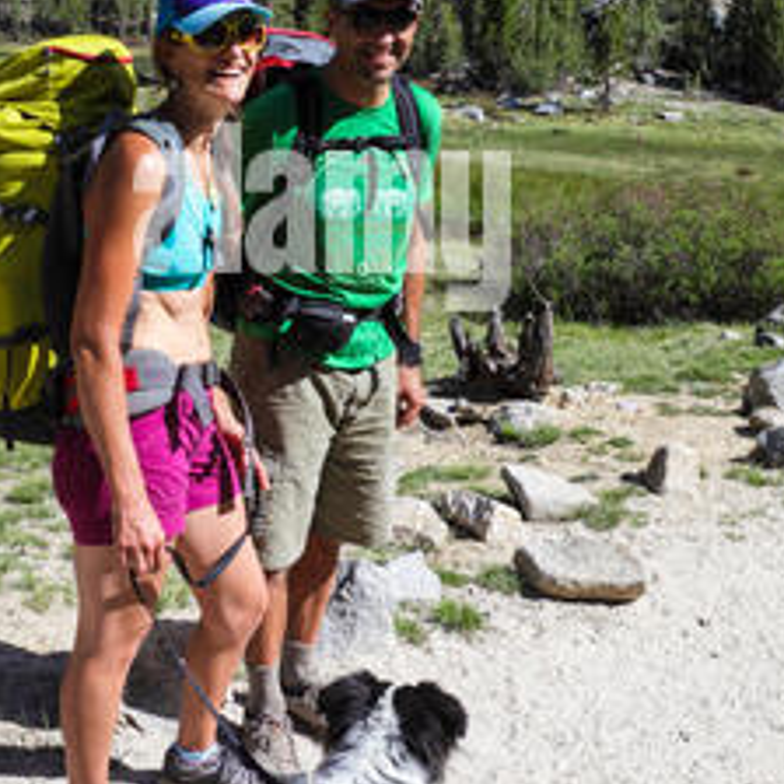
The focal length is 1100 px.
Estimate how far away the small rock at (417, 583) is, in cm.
565.8
